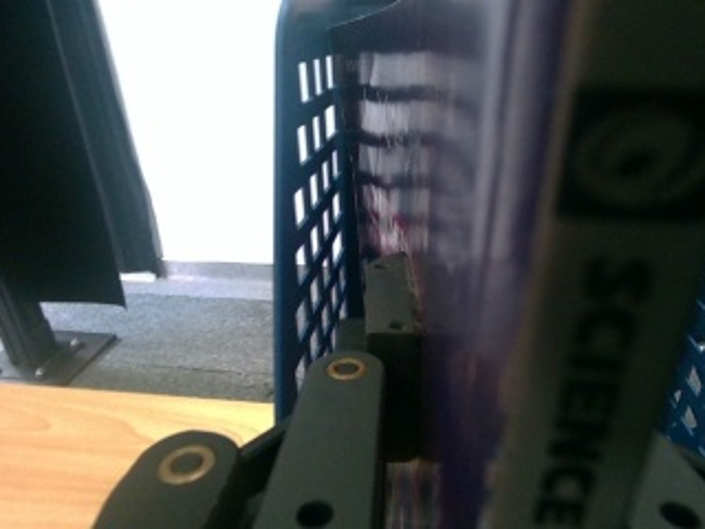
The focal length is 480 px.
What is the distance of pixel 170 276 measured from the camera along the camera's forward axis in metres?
1.922

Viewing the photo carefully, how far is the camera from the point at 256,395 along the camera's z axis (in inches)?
50.47

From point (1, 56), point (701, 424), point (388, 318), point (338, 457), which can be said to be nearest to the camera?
point (338, 457)

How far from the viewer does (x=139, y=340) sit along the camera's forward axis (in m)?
1.546

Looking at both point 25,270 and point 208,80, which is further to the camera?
point 208,80

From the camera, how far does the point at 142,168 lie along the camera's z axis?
5.759 feet

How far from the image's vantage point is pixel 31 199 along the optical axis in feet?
4.228

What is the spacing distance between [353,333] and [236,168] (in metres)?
1.684

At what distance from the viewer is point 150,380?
136.7cm

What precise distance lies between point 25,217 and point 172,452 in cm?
150.5

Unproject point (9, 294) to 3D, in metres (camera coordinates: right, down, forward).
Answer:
(-0.917, 0.080, 1.343)

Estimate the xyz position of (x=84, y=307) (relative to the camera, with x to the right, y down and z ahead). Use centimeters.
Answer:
(-92.8, 15.0, 172.5)

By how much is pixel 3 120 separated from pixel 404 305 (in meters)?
1.441

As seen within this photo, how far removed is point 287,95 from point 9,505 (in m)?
0.323

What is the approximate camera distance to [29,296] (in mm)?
1402

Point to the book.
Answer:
(628, 274)

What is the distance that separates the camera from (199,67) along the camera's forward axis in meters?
1.561
